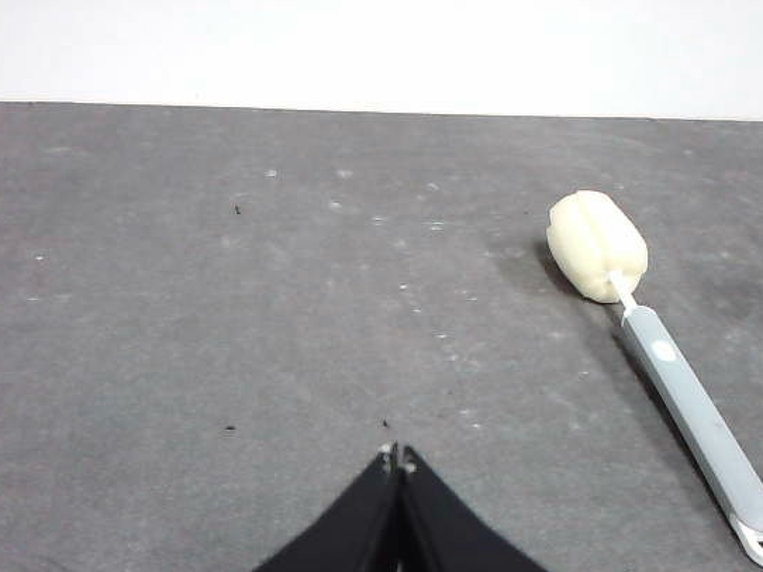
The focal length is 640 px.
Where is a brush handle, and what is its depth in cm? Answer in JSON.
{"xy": [748, 506], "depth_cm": 27.0}
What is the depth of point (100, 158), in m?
0.563
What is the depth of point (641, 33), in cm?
76.3
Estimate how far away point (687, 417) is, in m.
0.313
